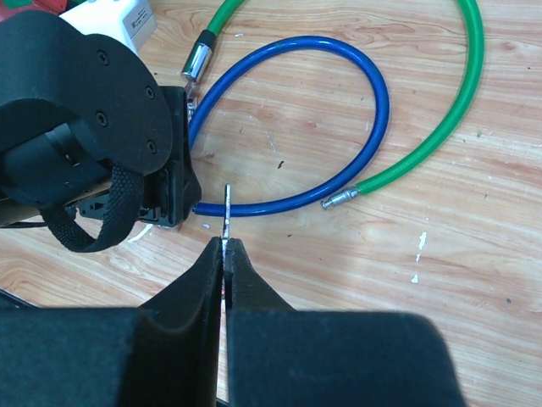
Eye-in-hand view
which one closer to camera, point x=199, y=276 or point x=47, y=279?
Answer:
Point x=199, y=276
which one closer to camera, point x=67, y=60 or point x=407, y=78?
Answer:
Point x=67, y=60
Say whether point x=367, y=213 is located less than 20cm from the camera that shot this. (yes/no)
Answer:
No
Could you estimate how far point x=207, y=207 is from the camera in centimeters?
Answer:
About 34.0cm
